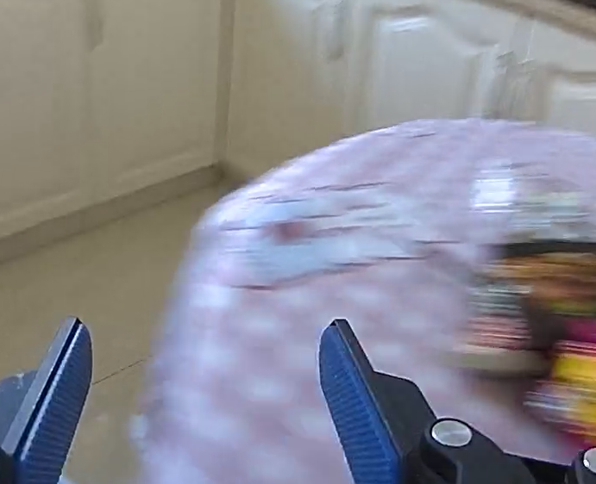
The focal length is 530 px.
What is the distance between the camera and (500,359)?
0.205 m

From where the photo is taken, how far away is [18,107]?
1.044 metres

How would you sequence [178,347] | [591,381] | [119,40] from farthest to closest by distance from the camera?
[119,40]
[178,347]
[591,381]

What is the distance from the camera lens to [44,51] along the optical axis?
1.023 m

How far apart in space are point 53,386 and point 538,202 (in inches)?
13.23

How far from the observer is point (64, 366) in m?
0.097

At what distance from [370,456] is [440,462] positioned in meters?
0.016

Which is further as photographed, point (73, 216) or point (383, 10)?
point (73, 216)

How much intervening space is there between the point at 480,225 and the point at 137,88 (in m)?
1.144

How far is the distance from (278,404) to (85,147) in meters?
1.207

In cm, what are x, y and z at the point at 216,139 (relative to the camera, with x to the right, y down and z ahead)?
(-24.0, -30.6, 156.8)

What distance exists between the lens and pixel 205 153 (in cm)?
156.2

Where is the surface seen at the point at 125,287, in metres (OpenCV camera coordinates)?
(-0.412, 0.113, 1.238)

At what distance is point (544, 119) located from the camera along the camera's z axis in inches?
35.33

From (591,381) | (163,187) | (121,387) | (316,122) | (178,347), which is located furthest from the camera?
(163,187)

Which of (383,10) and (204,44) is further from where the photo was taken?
(204,44)

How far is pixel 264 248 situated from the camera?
0.871 feet

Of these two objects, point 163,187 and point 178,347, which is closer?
point 178,347

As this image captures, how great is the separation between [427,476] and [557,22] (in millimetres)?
946

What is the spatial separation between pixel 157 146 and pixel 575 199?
123.0 centimetres

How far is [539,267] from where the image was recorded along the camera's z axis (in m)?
0.235

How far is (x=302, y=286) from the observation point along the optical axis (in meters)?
0.247

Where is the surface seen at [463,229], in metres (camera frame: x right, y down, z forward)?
(0.099, -0.006, 0.306)
